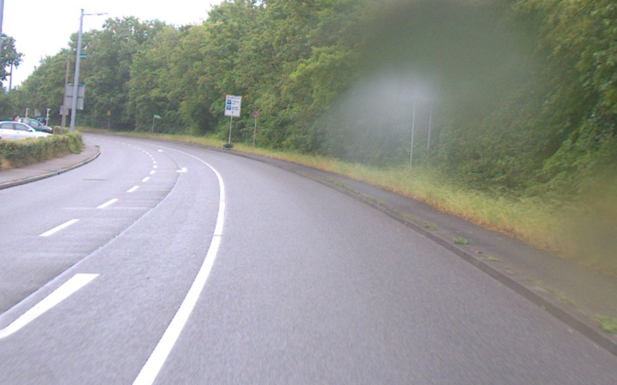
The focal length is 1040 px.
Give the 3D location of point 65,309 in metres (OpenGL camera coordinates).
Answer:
(-2.14, -0.99, -9.29)

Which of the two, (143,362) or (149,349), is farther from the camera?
(149,349)

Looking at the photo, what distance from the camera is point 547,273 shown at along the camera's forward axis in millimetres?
11335

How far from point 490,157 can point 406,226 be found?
27.6ft

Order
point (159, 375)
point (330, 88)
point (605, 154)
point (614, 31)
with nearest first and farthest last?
point (159, 375), point (614, 31), point (605, 154), point (330, 88)

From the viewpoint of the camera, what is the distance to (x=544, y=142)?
2221 cm

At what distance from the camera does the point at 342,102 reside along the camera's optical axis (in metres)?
46.9

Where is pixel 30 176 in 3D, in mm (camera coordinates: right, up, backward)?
(-8780, 503, -32974)

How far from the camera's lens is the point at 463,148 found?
31.5m

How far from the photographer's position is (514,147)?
1019 inches

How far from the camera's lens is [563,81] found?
2183cm

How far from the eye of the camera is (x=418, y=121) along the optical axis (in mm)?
38660

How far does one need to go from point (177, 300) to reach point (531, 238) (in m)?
7.23

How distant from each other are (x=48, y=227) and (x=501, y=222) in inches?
294

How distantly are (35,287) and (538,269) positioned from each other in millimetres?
5438

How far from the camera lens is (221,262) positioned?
12896 mm

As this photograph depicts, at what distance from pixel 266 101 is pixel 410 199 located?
50.4m

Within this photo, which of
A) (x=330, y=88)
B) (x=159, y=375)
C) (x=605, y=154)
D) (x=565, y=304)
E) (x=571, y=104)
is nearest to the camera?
(x=159, y=375)

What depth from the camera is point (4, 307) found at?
370 inches

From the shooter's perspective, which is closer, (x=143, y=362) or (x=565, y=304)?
(x=143, y=362)

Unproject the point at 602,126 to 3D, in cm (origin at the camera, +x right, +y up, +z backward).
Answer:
(537, 115, -1880)

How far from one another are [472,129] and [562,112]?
6685mm

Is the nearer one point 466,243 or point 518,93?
point 466,243
